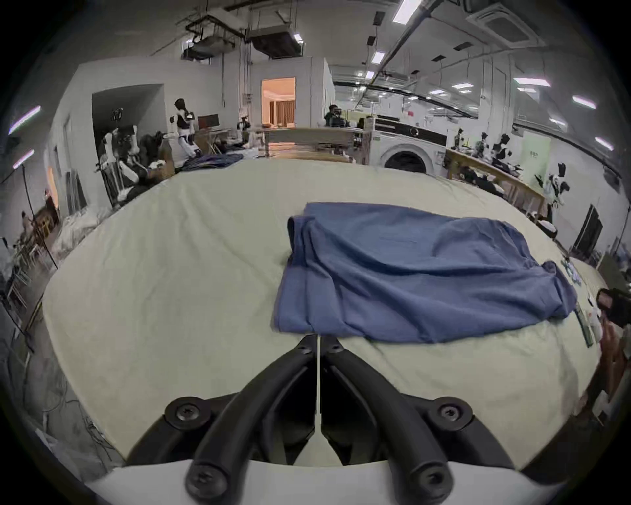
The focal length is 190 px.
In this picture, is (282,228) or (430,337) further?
(282,228)

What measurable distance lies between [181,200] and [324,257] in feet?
1.560

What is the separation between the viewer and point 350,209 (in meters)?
0.359

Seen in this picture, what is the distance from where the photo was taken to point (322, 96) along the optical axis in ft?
14.506

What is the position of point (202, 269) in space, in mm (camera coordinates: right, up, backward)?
(-163, -24, -238)

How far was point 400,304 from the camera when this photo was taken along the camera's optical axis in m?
0.195

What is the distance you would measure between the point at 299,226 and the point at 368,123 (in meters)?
1.367

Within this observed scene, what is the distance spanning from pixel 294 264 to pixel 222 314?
11.1cm

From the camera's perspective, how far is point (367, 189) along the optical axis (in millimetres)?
527

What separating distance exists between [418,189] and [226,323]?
0.685 meters

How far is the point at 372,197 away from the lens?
479 millimetres

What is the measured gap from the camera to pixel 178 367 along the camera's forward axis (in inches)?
5.19

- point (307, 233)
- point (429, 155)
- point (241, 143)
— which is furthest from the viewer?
point (241, 143)

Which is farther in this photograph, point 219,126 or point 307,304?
point 219,126

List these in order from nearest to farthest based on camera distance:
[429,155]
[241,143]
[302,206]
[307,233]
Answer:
[307,233] → [302,206] → [429,155] → [241,143]

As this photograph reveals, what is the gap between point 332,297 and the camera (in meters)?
0.205

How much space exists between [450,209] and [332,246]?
457 millimetres

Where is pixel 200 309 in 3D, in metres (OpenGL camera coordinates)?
(-0.136, -0.067, -0.188)

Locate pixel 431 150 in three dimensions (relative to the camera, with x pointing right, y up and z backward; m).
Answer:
(0.846, 0.747, -1.066)

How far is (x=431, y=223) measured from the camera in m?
0.341

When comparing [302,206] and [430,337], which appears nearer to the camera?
[430,337]

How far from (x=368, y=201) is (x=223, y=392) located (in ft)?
1.543

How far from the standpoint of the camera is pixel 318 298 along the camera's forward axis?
20.3 cm
